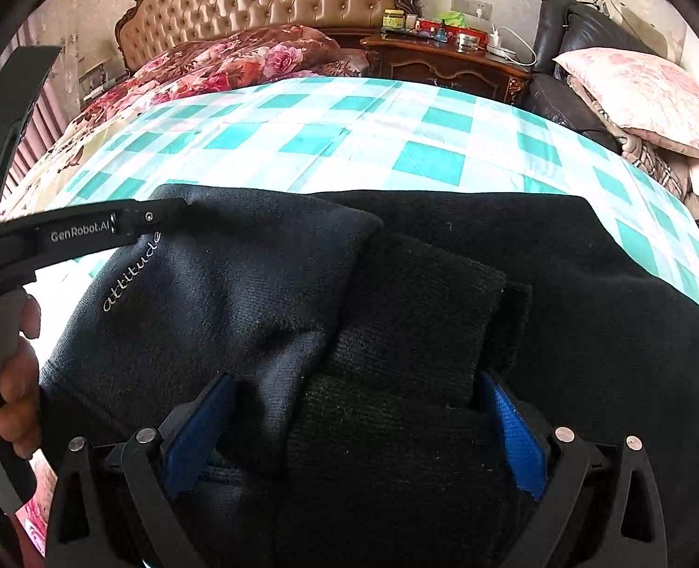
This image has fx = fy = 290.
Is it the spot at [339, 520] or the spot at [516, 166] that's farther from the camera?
The spot at [516, 166]
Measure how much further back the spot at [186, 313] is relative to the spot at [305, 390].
0.028 meters
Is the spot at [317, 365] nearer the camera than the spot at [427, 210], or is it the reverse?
The spot at [317, 365]
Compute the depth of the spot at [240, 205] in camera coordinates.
0.144 meters
